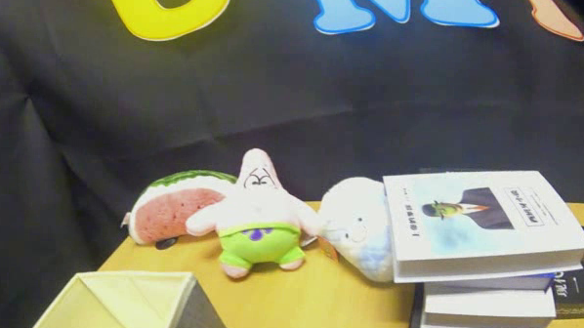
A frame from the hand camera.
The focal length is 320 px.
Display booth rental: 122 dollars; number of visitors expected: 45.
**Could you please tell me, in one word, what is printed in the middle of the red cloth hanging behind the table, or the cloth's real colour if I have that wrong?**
Black

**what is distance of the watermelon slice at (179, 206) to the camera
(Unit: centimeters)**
Around 59.2 cm.

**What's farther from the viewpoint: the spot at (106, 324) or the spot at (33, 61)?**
The spot at (33, 61).

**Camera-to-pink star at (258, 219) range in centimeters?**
Around 47.4 cm.

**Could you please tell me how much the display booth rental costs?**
The display booth rental costs 122 dollars.

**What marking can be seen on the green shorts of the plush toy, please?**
Purple flower-like patches

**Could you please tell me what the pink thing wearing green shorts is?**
It is a plush toy of a cartoon starfish.

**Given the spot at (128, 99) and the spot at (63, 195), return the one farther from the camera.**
The spot at (63, 195).

